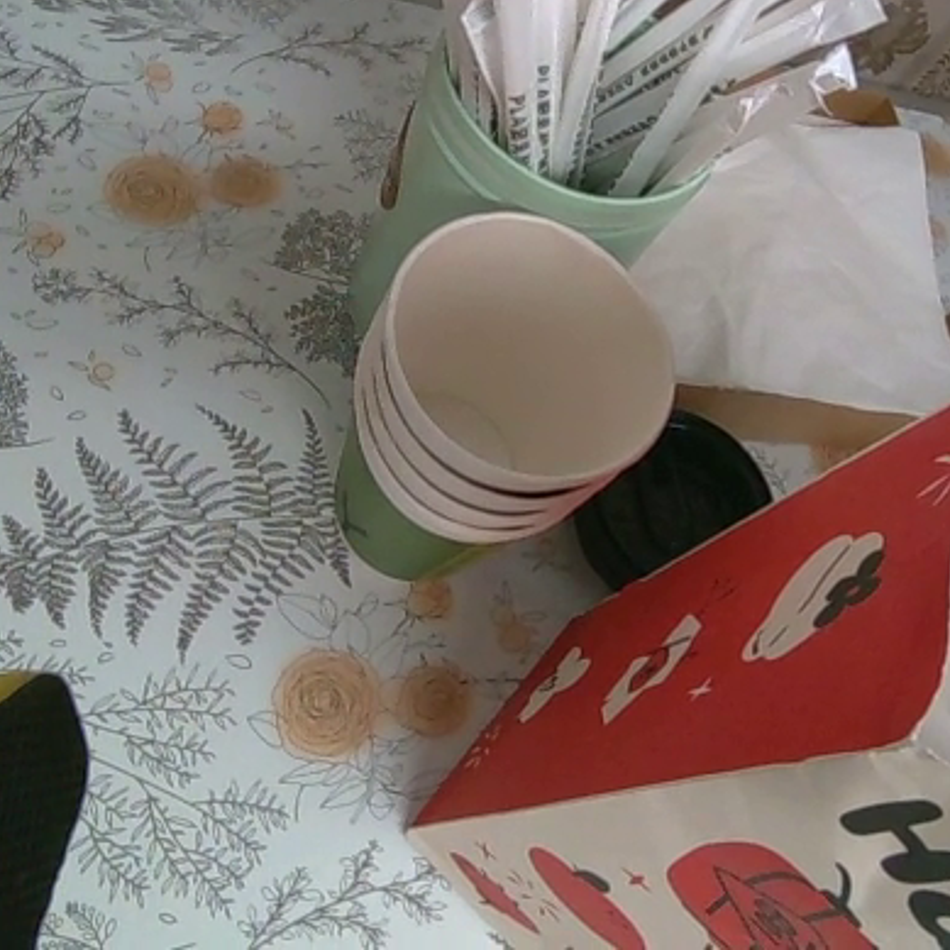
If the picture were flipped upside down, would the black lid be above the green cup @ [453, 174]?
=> yes
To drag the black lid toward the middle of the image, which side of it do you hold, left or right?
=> left
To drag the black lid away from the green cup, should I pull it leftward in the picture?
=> no
